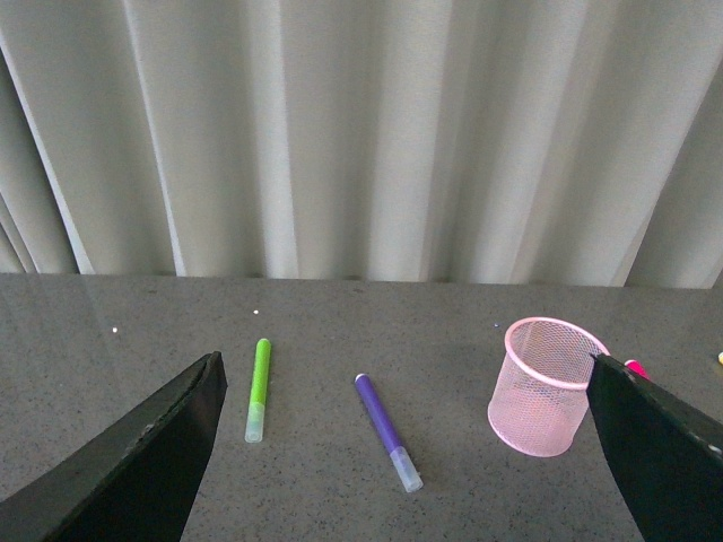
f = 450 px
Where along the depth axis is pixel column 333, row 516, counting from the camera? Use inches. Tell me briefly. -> Roughly 13.9 inches from the viewpoint.
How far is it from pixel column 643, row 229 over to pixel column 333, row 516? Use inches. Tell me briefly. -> Estimated: 21.5 inches.
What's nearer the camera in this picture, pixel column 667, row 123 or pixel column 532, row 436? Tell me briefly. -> That would be pixel column 532, row 436.
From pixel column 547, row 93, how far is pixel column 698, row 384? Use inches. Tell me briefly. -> roughly 14.6 inches
